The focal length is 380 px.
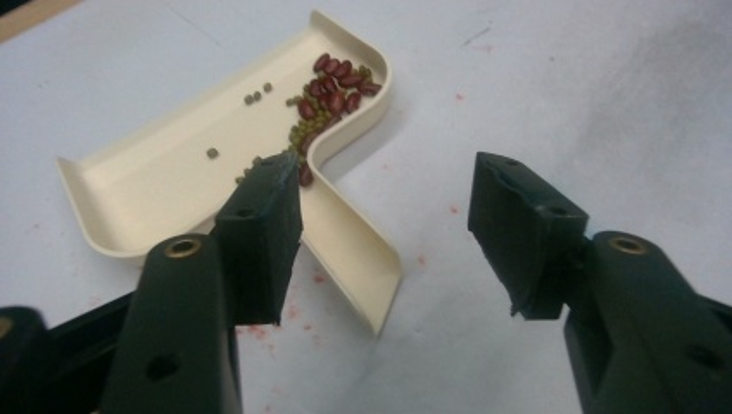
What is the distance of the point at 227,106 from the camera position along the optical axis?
0.232 m

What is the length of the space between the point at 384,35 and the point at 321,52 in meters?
0.042

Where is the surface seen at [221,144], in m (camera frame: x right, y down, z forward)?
(-0.084, -0.037, 0.217)

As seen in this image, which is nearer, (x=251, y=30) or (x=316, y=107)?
(x=316, y=107)

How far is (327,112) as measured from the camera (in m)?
0.210

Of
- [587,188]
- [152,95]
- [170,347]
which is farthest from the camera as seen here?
[152,95]

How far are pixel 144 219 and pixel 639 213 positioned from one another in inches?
9.47

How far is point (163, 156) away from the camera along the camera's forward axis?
219 millimetres

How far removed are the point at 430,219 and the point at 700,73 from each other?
0.166 meters

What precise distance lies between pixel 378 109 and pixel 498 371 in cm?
13.4

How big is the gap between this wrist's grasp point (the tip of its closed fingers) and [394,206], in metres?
0.074

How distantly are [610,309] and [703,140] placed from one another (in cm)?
17.1

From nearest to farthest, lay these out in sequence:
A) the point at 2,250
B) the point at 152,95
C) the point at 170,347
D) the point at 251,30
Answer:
1. the point at 170,347
2. the point at 2,250
3. the point at 152,95
4. the point at 251,30

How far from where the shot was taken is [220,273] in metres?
0.069

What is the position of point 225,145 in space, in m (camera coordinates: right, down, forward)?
(-0.081, -0.036, 0.216)

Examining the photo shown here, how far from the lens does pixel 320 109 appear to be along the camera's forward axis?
214mm

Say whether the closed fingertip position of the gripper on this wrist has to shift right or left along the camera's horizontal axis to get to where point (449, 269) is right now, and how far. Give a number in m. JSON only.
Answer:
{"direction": "right", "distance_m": 0.031}

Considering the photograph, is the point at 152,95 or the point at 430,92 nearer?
the point at 430,92

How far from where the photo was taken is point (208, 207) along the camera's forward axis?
0.195 meters

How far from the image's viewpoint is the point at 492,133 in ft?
0.638

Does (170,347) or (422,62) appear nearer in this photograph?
(170,347)

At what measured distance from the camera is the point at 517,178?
0.093 metres

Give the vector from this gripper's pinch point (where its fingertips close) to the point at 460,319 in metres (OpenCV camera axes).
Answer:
(0.033, 0.050, 0.044)

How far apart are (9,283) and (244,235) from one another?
19.6cm

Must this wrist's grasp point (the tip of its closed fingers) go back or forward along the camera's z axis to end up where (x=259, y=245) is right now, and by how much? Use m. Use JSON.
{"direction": "back", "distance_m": 0.029}

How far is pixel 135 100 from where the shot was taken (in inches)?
9.73

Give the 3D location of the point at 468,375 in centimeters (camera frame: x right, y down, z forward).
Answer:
(3.9, 6.3, 14.1)
